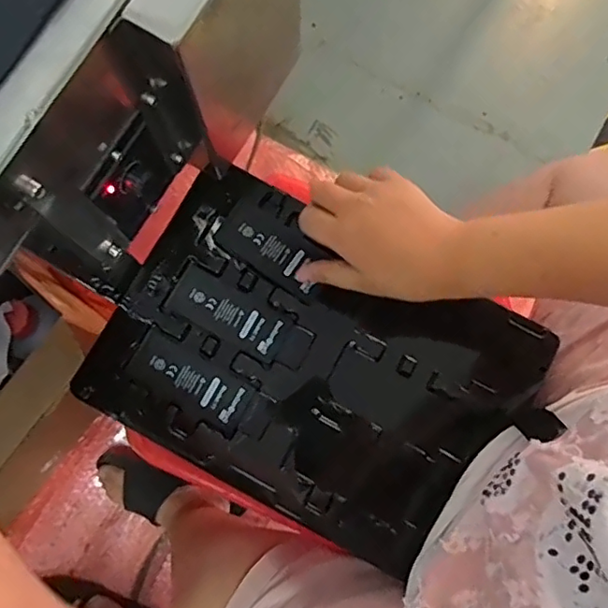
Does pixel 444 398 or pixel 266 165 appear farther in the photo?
pixel 266 165

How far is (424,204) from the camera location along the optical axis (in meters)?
0.386

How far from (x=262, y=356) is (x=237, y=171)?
0.160 metres

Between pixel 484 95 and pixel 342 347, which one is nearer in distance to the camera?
pixel 342 347

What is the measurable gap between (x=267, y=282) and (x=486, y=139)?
78.7cm

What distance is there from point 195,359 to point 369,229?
0.179m

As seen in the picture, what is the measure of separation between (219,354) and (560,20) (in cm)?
107.4

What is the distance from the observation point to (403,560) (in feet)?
1.421

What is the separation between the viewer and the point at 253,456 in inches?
17.64

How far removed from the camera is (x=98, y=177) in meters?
0.331

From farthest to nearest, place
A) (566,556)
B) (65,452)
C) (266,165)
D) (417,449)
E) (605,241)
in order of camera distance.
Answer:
(266,165) → (65,452) → (417,449) → (605,241) → (566,556)

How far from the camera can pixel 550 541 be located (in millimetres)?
224

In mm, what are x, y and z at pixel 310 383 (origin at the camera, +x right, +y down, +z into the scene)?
(5, 65, 459)

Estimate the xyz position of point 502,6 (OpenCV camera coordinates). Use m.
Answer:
(0.397, -0.594, 1.142)

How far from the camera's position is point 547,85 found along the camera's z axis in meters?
1.113

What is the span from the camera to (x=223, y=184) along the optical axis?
47.9 cm

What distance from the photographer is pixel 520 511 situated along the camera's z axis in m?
0.246

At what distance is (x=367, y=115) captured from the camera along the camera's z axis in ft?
3.656

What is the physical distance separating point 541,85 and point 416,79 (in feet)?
0.806

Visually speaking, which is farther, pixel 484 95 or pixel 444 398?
pixel 484 95

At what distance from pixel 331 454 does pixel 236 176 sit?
9.59 inches

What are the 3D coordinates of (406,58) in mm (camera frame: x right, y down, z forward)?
(199, -476, 1110)

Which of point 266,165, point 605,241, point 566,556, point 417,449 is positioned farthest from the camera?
point 266,165
